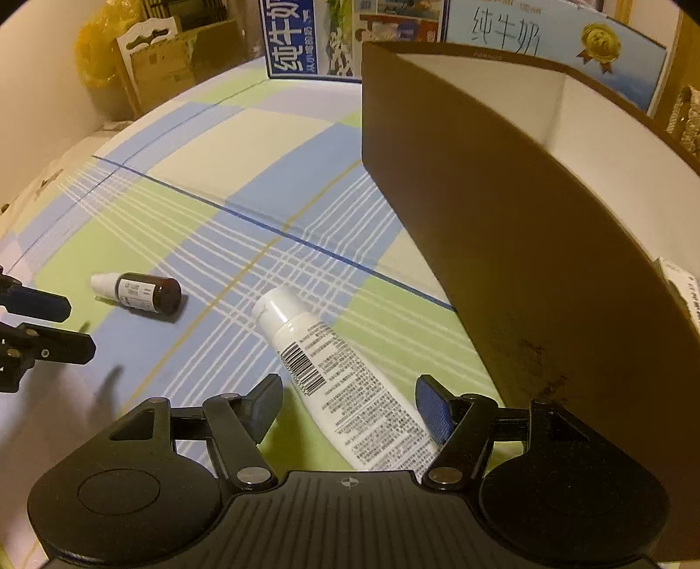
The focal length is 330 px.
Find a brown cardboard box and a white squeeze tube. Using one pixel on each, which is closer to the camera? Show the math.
Brown cardboard box: at (171, 66), depth ≈ 80.3 cm
White squeeze tube: at (377, 431), depth ≈ 14.6 cm
Comparison: 14.6 < 80.3
Closer to the camera: white squeeze tube
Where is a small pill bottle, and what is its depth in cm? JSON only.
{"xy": [139, 291], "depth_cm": 17.7}
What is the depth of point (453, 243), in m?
0.172
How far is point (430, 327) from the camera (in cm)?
18.8
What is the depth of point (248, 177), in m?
0.276
